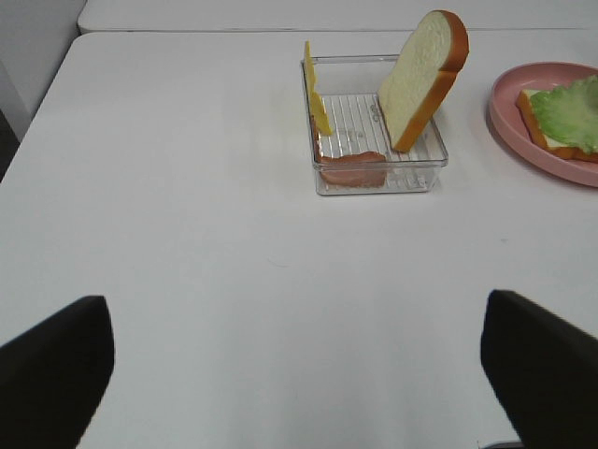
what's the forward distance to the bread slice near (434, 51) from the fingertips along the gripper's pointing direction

approximately 0.384 metres

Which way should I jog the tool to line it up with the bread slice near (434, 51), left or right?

right

